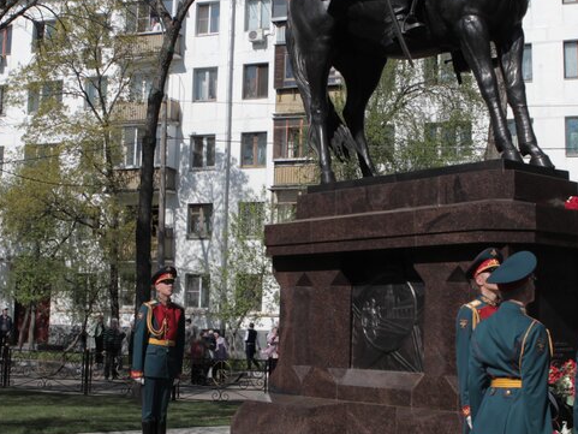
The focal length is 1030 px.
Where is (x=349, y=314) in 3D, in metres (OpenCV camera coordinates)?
(0.60, 0.97, 10.30)

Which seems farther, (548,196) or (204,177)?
(204,177)

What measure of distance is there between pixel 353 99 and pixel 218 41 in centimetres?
3551

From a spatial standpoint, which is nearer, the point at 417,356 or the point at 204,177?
the point at 417,356

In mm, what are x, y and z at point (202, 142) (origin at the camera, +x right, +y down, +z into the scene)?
(-3943, -3412, 46794)

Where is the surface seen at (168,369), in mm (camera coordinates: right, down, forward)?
(-1313, 1664, 11318)

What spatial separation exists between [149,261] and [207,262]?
23643mm

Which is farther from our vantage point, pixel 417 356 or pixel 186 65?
pixel 186 65

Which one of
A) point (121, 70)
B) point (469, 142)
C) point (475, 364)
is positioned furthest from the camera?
point (121, 70)

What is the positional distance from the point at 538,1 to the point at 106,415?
30.2 meters

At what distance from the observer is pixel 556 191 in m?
9.26

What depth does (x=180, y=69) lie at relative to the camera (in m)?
47.3

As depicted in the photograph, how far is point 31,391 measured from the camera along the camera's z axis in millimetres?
23812

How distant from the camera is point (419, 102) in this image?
37.1m

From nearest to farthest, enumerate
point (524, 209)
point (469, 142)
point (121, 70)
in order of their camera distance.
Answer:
point (524, 209)
point (469, 142)
point (121, 70)

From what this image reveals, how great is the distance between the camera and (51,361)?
3509 centimetres

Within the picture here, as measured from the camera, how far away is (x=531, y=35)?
41816mm

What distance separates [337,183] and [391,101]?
24957 mm

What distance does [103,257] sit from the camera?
42899mm

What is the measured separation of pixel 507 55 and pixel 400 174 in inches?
62.1

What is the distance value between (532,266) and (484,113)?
31.2 meters

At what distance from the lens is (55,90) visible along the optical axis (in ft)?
136

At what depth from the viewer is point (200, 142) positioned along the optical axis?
46.9 metres
